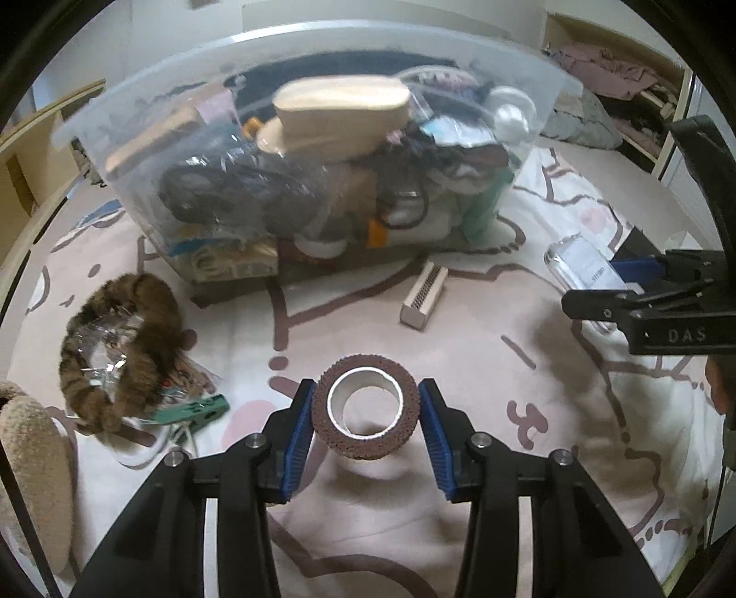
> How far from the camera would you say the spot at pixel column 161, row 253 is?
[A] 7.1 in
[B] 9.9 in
[A]
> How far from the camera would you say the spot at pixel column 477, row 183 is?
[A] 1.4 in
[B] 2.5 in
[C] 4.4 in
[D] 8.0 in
[D]
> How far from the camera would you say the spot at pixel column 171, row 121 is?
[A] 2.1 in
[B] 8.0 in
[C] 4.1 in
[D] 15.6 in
[C]
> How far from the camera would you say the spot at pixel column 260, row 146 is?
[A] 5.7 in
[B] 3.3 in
[A]
